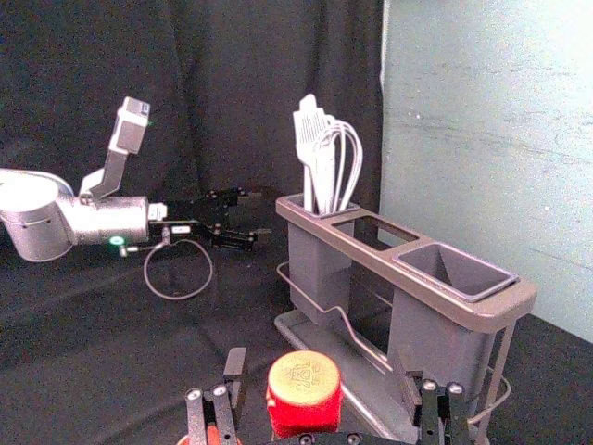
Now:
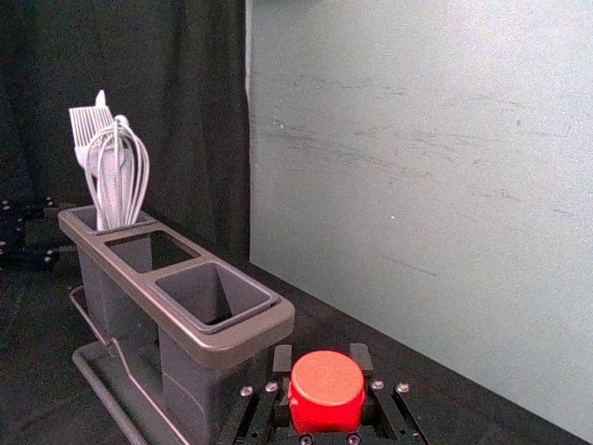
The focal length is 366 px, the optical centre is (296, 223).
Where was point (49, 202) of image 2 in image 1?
[241, 192]
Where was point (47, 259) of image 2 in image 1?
[251, 239]
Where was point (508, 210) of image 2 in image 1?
out of view
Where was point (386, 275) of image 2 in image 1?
[535, 269]
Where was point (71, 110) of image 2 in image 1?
[295, 114]
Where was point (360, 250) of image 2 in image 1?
[504, 242]
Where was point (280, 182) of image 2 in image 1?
[413, 172]
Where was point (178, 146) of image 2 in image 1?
hidden
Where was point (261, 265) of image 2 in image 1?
hidden
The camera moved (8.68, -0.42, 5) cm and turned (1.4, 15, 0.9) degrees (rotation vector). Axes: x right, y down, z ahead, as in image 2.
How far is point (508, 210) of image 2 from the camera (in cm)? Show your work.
Match in image 1: out of view, so can't triangulate
Depth by eye ≈ 59.1 cm
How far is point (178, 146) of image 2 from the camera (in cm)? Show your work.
Match in image 1: hidden, so can't triangulate
Depth by eye ≈ 90.3 cm
